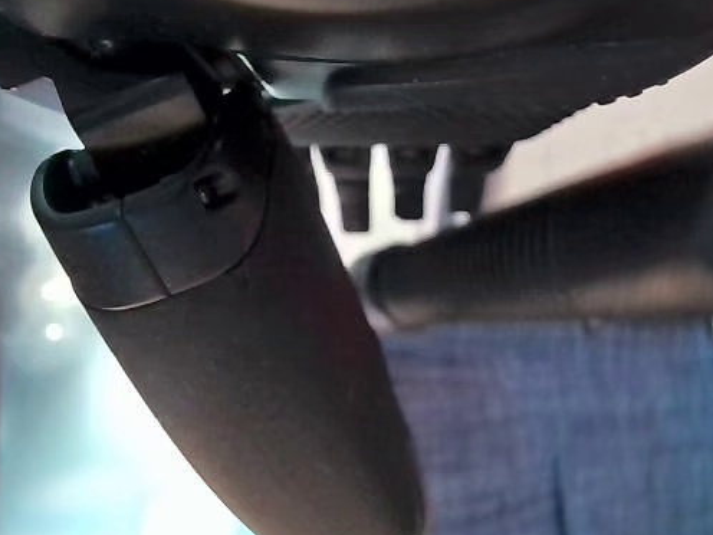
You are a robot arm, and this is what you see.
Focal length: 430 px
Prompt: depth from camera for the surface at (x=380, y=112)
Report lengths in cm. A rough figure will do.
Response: 7 centimetres

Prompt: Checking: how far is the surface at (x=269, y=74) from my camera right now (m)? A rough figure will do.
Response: 0.06 metres

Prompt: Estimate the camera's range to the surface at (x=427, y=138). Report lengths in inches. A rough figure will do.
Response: 3 inches

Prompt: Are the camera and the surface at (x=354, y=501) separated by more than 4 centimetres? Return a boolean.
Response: true

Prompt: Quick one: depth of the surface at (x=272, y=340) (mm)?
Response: 67 millimetres

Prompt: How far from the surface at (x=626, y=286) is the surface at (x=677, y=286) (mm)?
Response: 10 millimetres

